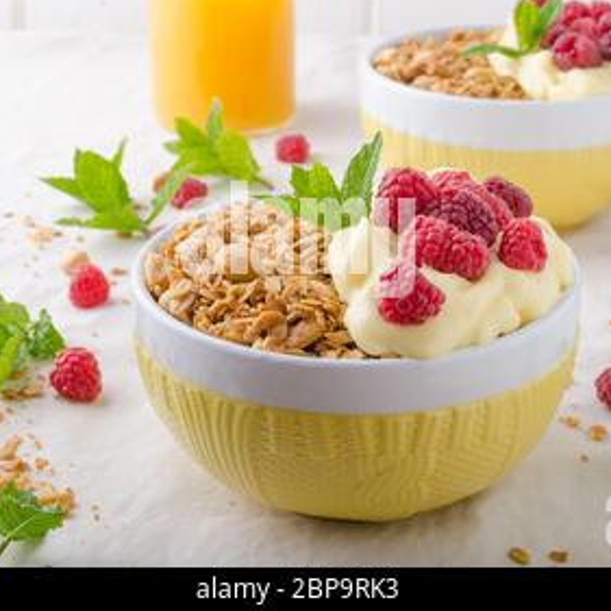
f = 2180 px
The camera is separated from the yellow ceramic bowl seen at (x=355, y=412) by sixty-eight centimetres.
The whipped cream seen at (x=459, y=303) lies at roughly sixty-eight centimetres from the camera.
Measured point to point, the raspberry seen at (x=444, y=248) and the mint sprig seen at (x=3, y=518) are seventeen centimetres apart.
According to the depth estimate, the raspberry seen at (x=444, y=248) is sixty-nine centimetres from the camera.
